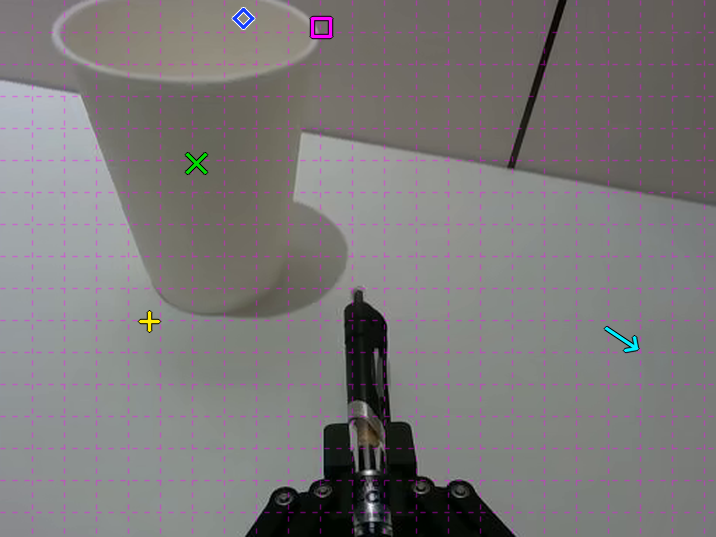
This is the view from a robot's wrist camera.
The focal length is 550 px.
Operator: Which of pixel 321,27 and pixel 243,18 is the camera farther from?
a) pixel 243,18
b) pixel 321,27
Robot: b) pixel 321,27
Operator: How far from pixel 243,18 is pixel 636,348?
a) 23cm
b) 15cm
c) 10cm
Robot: a) 23cm
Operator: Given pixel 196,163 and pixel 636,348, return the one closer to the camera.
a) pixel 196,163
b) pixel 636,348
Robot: a) pixel 196,163
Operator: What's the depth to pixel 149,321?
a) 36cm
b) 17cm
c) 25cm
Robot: c) 25cm
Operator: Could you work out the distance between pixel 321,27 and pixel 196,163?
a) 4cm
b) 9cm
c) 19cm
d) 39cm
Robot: c) 19cm
